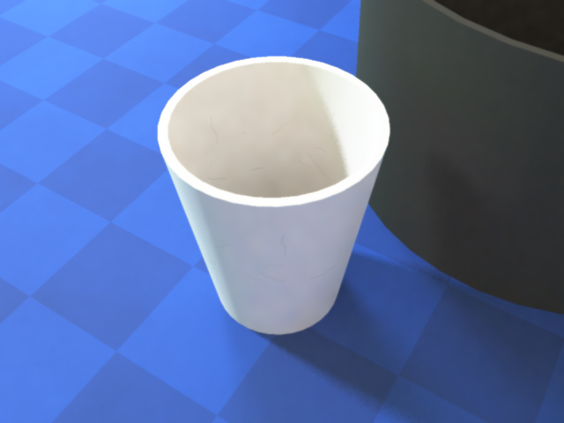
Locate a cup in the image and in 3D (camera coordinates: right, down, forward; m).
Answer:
(275, 155), at (-0.003, -0.023, 0.245)

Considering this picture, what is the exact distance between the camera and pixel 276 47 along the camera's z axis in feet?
1.259

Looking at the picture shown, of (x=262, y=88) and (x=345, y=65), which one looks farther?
(x=345, y=65)

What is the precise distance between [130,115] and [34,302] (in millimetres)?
127

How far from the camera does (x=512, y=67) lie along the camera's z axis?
180 mm

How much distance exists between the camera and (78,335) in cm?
24.3

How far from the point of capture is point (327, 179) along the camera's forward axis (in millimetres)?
242

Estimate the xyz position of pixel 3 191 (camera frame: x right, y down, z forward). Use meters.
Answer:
(-0.139, -0.010, 0.299)

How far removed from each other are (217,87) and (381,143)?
6.6 cm

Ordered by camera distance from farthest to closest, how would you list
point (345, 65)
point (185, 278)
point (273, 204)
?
point (345, 65) → point (185, 278) → point (273, 204)

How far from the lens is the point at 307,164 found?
0.244 m

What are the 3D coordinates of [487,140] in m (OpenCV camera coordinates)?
(0.070, -0.024, 0.203)

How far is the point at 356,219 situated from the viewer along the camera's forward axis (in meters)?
0.199

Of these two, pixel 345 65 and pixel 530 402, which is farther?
pixel 345 65

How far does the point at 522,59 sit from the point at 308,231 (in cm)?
8.1

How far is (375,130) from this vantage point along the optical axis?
0.198 meters

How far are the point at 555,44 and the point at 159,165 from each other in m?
0.247

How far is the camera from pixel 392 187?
0.852ft
